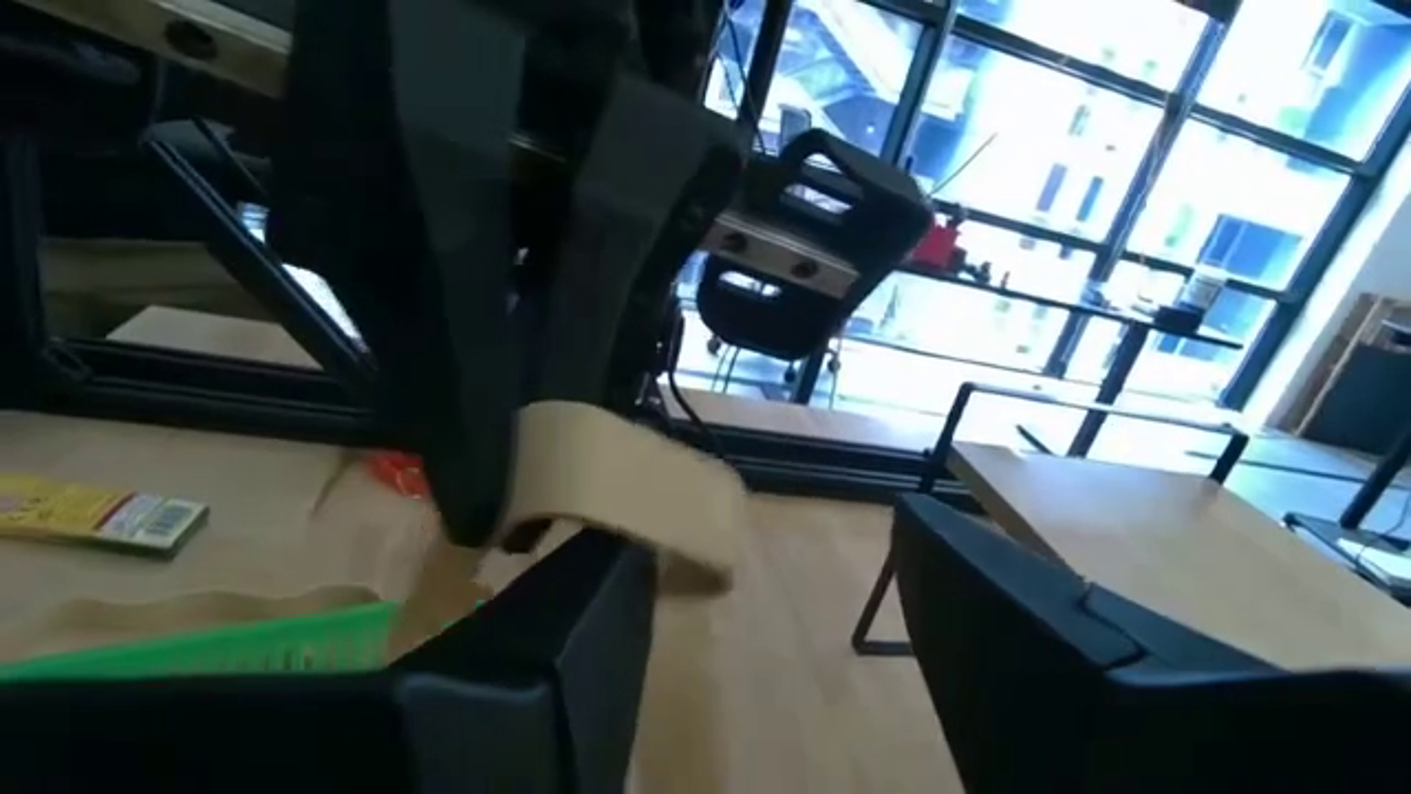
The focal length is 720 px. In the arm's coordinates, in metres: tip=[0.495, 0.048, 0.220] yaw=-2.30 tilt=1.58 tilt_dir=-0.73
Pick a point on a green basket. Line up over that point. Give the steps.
Green basket: at (311, 642)
Spot straight below the gripper: below the picture
Error right in the picture ≈ -0.138 m
Error up in the picture ≈ 0.132 m
Picture right, in the arm's axes = (cos(yaw), sin(yaw)) = (cos(-2.30), sin(-2.30)) = (-0.666, -0.746)
Picture up, in the arm's axes = (-sin(yaw), cos(yaw)) = (0.746, -0.666)
Move = error right * picture right + error up * picture up = -0.138 * (-0.666, -0.746) + 0.132 * (0.746, -0.666) = (0.190, 0.015) m
Goal = tip + move = (0.495, 0.048) + (0.190, 0.015) = (0.685, 0.063) m
Distance to move = sqrt(0.190^2 + 0.015^2) = 0.191 m
Lined up to begin with (within 0.02 m)? 0.191 >= 0.02, so no
